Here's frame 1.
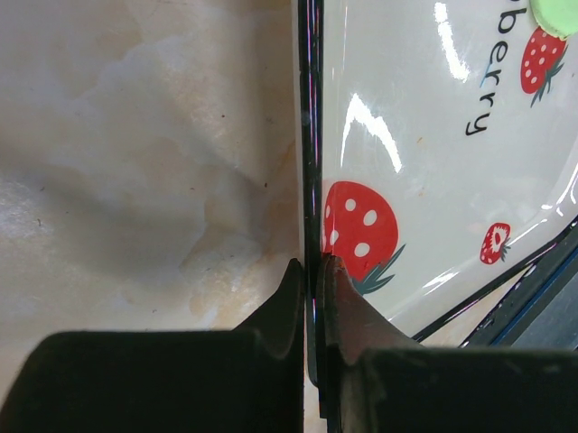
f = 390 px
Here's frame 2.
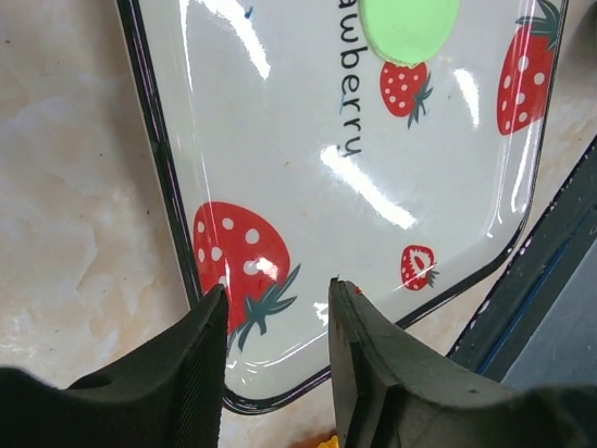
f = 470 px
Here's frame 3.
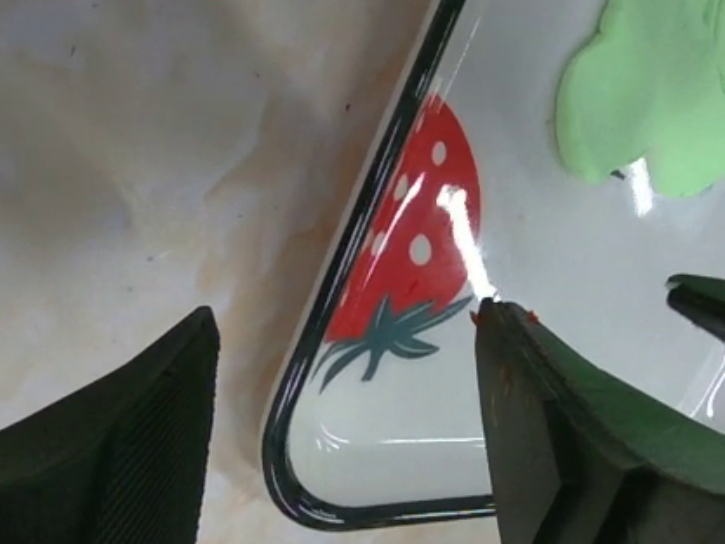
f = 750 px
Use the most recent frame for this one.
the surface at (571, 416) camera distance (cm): 9.6
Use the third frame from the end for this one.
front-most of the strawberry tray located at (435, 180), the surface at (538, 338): strawberry tray located at (435, 180)
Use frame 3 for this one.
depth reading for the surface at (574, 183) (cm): 23.5
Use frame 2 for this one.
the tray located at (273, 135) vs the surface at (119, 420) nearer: surface at (119, 420)
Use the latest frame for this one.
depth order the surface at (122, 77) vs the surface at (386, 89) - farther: surface at (386, 89)
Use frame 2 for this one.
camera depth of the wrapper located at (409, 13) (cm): 22.4
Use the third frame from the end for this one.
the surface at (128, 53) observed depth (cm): 9.5
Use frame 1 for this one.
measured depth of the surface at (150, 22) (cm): 9.4
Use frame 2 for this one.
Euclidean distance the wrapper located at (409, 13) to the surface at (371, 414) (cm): 19.7
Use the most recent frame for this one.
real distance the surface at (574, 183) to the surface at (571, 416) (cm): 15.2
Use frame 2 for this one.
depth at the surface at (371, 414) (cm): 8.4
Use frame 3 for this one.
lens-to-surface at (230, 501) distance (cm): 22.3
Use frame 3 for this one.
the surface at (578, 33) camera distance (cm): 20.6
